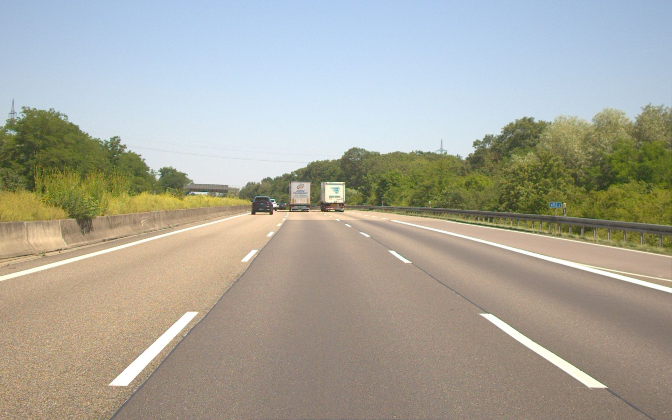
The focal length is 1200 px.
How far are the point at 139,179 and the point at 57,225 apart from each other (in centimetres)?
1697

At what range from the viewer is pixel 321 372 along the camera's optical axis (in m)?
10.3

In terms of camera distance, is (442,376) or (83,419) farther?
(442,376)

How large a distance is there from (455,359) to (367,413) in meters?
3.00

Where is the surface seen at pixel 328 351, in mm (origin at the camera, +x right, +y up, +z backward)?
(-56, -1406, -11670)

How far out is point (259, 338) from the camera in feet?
41.4

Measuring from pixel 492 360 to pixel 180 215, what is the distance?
49.7 metres

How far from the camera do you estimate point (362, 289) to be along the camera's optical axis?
1928cm

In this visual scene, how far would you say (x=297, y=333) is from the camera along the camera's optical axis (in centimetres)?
1313

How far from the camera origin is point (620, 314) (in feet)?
50.5

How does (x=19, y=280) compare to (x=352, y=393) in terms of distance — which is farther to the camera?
(x=19, y=280)

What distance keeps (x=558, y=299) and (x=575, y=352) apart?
19.9ft

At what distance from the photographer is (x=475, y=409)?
8598 millimetres

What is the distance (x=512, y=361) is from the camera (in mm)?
11104

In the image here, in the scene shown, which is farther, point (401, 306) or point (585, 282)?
point (585, 282)

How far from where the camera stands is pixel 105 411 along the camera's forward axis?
8396 mm

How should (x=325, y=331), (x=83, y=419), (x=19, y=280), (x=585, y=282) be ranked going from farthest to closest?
(x=585, y=282)
(x=19, y=280)
(x=325, y=331)
(x=83, y=419)

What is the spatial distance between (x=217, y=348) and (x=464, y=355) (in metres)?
2.42

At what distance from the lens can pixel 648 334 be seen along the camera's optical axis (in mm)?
13716

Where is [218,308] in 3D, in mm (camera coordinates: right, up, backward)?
(-1524, -1349, -15836)

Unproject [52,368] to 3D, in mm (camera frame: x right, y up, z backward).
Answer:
(-2429, -1393, -10352)

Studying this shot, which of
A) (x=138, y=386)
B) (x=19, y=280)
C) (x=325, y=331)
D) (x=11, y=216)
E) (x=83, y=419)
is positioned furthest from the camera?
(x=11, y=216)

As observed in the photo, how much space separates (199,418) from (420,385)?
2173mm
